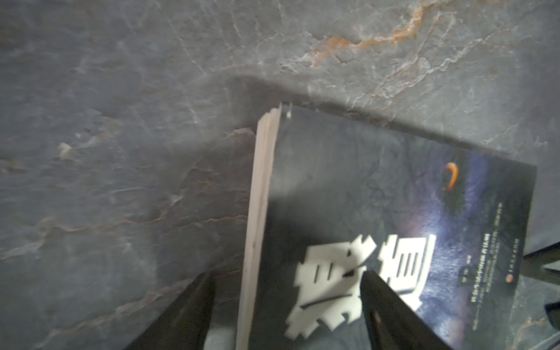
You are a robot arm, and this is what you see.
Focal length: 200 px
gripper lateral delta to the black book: 0.06 meters to the right
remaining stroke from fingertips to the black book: 0.02 meters
